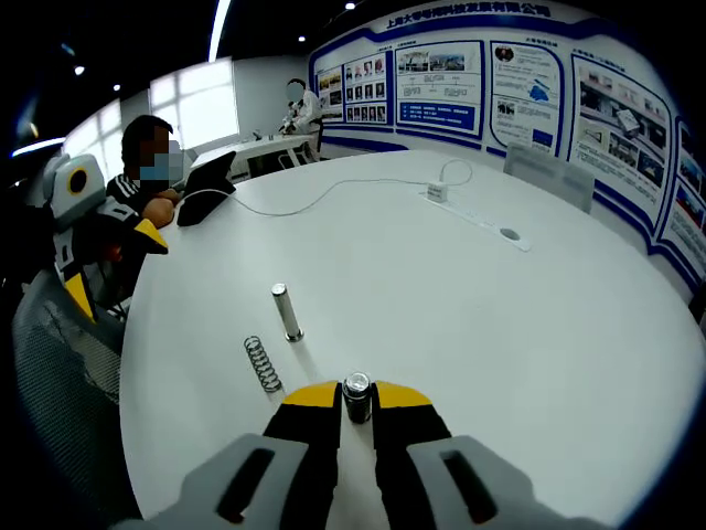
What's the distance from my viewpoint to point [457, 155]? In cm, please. roughly 199.5 centimetres
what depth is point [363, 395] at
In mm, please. roughly 110 millimetres
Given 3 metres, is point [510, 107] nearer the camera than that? yes
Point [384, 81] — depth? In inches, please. roughly 85.7 inches
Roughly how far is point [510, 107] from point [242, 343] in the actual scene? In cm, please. roughly 229.0 centimetres
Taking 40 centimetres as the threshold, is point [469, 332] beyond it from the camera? no
